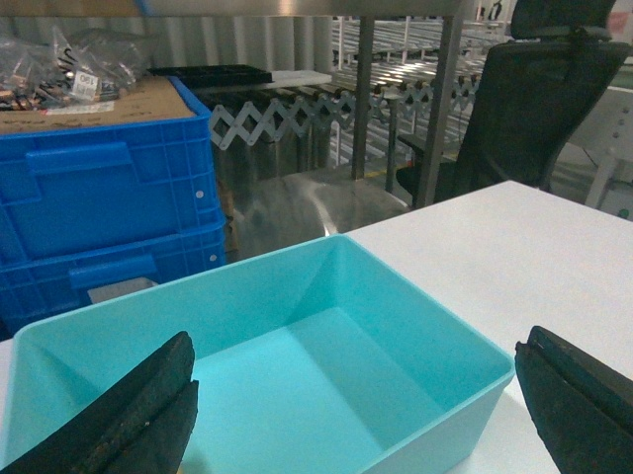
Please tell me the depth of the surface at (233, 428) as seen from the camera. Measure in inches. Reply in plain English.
The camera sees the surface at (233, 428) at a depth of 14.1 in.
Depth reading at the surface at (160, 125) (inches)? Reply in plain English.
The image puts the surface at (160, 125) at a depth of 19.5 in.
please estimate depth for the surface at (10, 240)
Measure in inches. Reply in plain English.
Seen from the camera, the surface at (10, 240) lies at a depth of 19.0 in.
